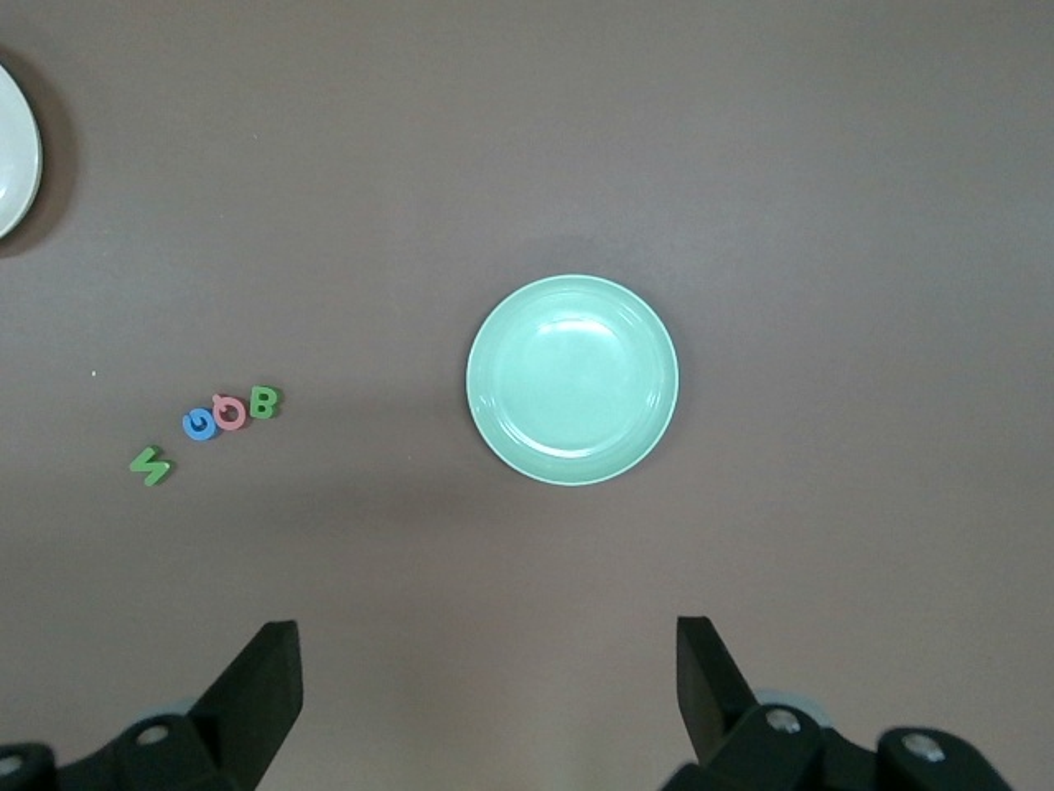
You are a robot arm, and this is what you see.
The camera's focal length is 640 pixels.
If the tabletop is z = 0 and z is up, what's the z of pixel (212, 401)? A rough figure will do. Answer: about 0 cm
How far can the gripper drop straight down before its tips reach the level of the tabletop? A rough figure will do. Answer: about 46 cm
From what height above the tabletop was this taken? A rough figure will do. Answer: about 62 cm
